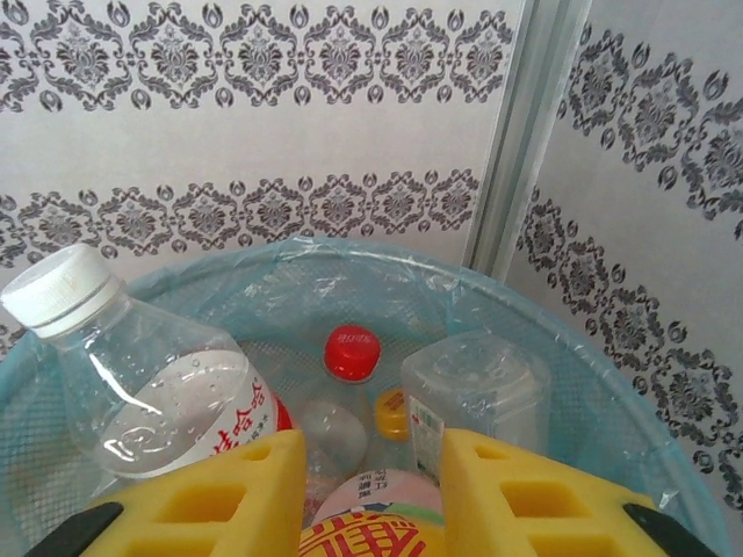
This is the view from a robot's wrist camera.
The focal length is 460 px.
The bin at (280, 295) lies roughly 164 millimeters from the fingertips.
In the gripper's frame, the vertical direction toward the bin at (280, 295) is down.
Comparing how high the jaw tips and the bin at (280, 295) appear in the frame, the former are lower.
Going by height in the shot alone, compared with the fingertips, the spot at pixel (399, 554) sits lower.
